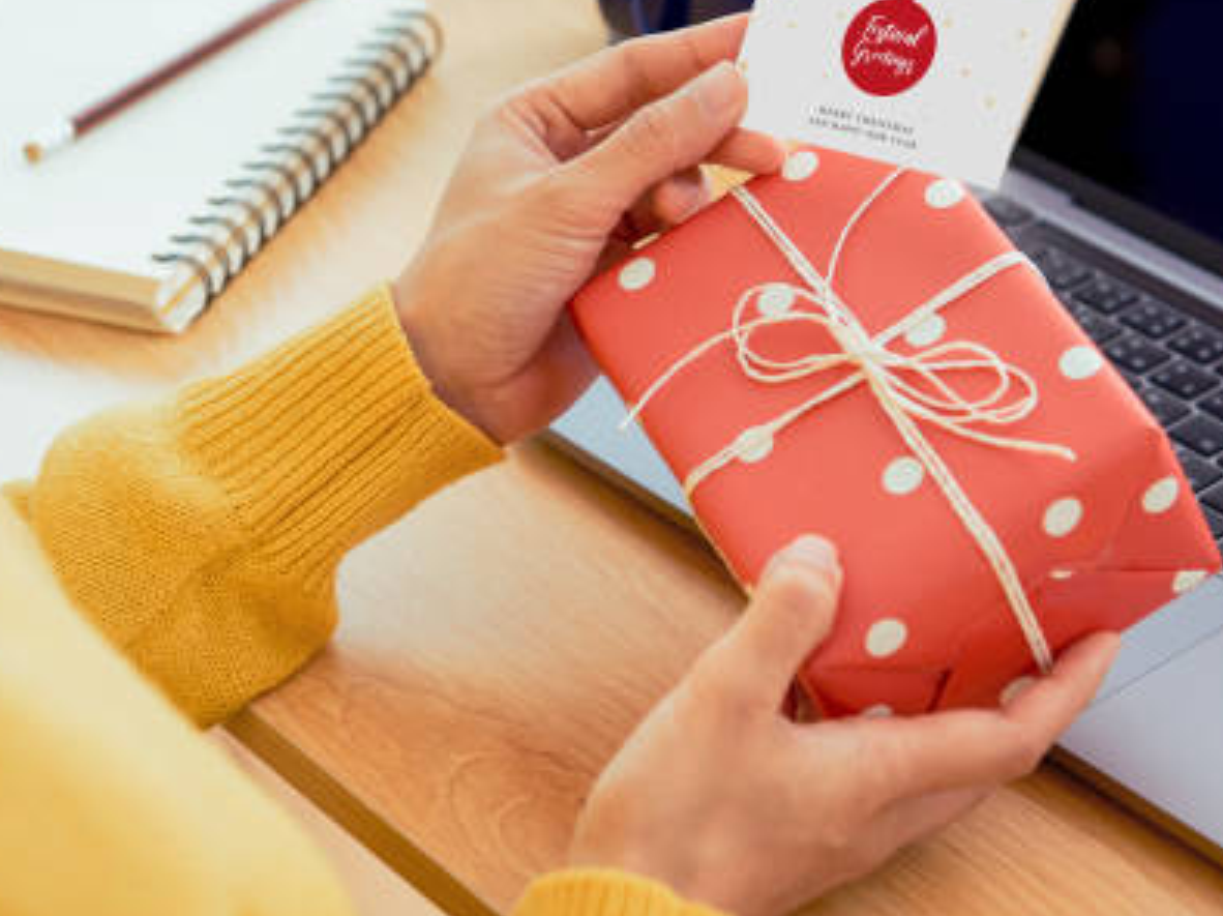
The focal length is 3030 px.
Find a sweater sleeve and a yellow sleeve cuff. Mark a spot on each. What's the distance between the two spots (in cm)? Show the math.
Sweater sleeve: at (243, 501), depth ≈ 87.2 cm
Yellow sleeve cuff: at (327, 439), depth ≈ 87.6 cm
Difference across the image ≈ 2.9 cm
Depth difference = 87.6 - 87.2 = 0.4 cm
Total distance = sqrt(difference across the image^2 + depth difference^2) = sqrt(2.9^2 + 0.4^2) = 2.9 cm
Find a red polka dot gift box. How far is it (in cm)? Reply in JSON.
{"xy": [901, 430], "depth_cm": 79.4}
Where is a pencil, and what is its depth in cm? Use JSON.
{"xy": [175, 66], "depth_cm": 106.1}
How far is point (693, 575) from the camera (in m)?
0.891
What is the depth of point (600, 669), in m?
0.862
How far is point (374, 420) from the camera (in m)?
0.877
